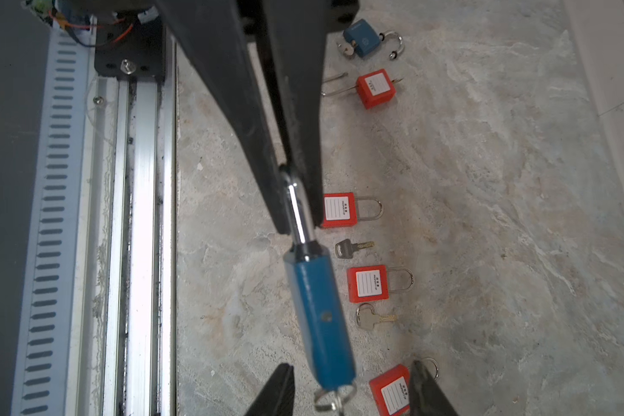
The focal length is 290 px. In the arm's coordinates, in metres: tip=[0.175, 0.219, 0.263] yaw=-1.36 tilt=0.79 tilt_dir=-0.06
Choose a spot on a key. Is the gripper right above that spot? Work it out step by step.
Key: at (336, 403)
Going straight down, the gripper lands at: (340, 380)
Error right in the image ≈ 0.048 m
Error up in the image ≈ -0.058 m
Image right, in the arm's axes = (cos(yaw), sin(yaw)) = (cos(-1.36), sin(-1.36)) = (0.209, -0.978)
Image up, in the arm's axes = (-sin(yaw), cos(yaw)) = (0.978, 0.209)
Move = error right * image right + error up * image up = 0.048 * (0.209, -0.978) + (-0.058) * (0.978, 0.209) = (-0.047, -0.059) m
Goal = tip + move = (0.175, 0.219) + (-0.047, -0.059) = (0.128, 0.160) m
Distance to move = sqrt((-0.047)^2 + (-0.059)^2) = 0.075 m
Lined up (within 0.02 m)? 0.075 >= 0.02, so no
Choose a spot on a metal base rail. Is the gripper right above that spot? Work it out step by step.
Metal base rail: at (140, 206)
Going straight down, the gripper lands at: (340, 380)
Error right in the image ≈ -0.165 m
Error up in the image ≈ 0.124 m
Image right, in the arm's axes = (cos(yaw), sin(yaw)) = (cos(-1.36), sin(-1.36)) = (0.209, -0.978)
Image up, in the arm's axes = (-sin(yaw), cos(yaw)) = (0.978, 0.209)
Move = error right * image right + error up * image up = -0.165 * (0.209, -0.978) + 0.124 * (0.978, 0.209) = (0.087, 0.187) m
Goal = tip + move = (0.175, 0.219) + (0.087, 0.187) = (0.262, 0.406) m
Distance to move = sqrt(0.087^2 + 0.187^2) = 0.206 m
Lined up (within 0.02 m)? 0.206 >= 0.02, so no
